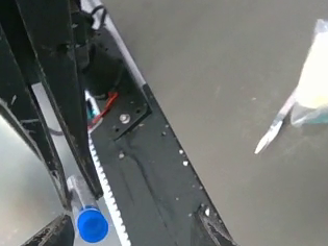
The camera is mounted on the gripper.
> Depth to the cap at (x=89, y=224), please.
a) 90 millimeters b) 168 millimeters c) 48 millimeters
b
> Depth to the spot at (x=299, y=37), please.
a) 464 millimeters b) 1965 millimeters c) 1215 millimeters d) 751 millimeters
a
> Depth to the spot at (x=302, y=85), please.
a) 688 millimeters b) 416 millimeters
b
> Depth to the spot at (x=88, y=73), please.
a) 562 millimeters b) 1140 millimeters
a
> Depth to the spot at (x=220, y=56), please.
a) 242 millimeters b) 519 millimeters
b
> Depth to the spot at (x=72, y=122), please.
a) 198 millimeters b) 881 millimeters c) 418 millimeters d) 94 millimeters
a
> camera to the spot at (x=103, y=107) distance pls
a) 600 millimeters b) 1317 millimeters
a
